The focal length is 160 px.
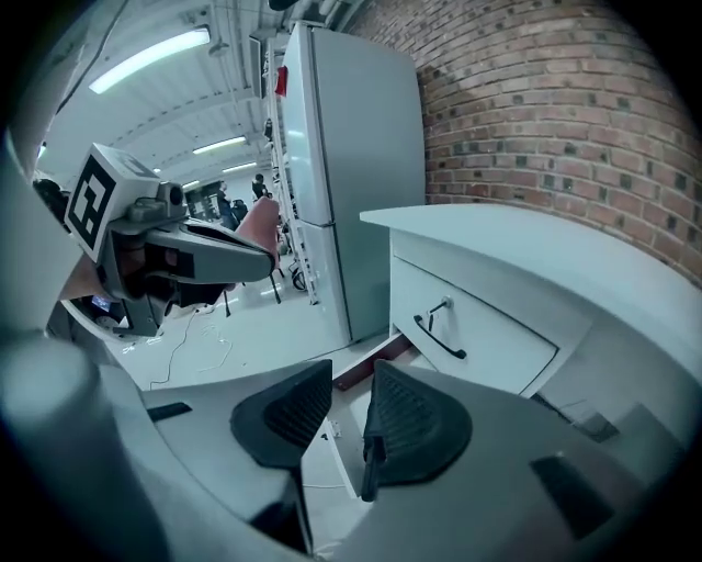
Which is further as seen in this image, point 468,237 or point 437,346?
point 437,346

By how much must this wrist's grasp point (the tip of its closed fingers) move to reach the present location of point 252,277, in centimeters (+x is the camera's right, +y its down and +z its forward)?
(-7.6, -5.5, 2.3)

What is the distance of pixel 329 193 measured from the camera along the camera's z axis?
557mm

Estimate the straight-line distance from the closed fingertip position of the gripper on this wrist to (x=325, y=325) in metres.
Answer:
1.056

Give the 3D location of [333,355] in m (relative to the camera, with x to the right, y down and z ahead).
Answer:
(-0.094, 0.428, 0.896)

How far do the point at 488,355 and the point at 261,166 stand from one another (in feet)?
19.646

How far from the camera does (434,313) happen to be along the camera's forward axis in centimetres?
26.8

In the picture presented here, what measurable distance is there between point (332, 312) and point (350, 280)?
220 mm

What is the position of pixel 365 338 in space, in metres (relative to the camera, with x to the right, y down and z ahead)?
(0.093, 0.360, 0.984)

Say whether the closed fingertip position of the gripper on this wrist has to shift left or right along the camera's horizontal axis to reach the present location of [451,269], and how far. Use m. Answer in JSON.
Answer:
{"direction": "right", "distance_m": 0.150}

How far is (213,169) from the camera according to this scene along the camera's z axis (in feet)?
11.222

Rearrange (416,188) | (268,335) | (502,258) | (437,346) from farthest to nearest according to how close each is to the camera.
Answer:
(268,335) > (416,188) > (437,346) > (502,258)

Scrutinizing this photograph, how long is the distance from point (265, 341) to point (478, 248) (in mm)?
1207

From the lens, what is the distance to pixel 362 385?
0.474 m

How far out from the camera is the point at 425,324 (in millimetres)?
301

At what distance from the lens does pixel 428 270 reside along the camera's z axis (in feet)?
0.852

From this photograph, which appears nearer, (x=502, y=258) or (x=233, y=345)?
(x=502, y=258)

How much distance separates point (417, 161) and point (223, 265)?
87.8 cm

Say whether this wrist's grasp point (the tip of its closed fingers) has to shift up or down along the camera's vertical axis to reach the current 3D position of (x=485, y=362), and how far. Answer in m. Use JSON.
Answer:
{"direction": "down", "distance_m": 0.065}

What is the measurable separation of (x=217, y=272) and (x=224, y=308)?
1.724 metres

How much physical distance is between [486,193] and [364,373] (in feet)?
2.738

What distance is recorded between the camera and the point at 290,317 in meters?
1.215

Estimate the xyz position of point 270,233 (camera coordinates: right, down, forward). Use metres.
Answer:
(-0.665, -0.388, 1.276)

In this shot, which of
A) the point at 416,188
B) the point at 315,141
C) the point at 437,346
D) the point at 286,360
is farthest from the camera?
the point at 286,360

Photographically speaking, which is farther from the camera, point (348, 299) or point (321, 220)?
point (348, 299)

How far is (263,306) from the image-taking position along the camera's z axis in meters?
1.377

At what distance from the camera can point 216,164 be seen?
11.146ft
